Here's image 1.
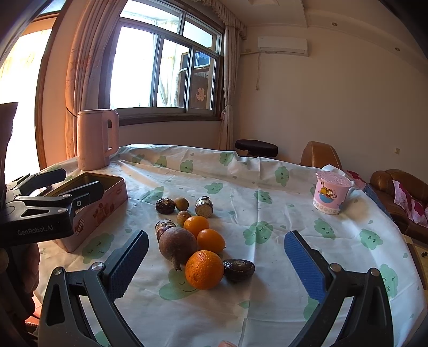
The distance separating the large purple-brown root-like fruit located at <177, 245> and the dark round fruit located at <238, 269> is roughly 8 cm.
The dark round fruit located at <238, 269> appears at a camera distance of 17 cm.
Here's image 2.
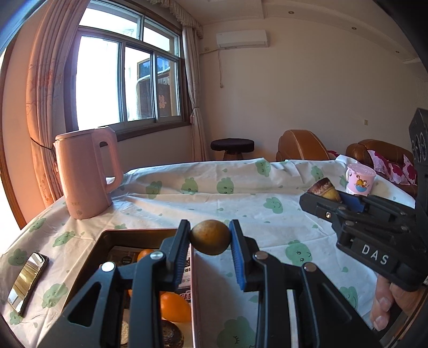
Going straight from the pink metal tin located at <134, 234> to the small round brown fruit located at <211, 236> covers 18 cm.
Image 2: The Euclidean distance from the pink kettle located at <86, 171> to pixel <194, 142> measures 213 cm.
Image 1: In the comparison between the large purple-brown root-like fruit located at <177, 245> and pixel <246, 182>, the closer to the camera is the large purple-brown root-like fruit located at <177, 245>.
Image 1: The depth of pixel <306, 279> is 7 cm.
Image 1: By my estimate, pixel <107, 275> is 6 cm from the camera.
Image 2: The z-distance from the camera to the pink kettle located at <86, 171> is 31 cm.
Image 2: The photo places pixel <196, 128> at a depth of 227 cm.
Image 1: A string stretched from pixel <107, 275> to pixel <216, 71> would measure 260 cm.
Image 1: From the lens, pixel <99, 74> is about 78 cm away.
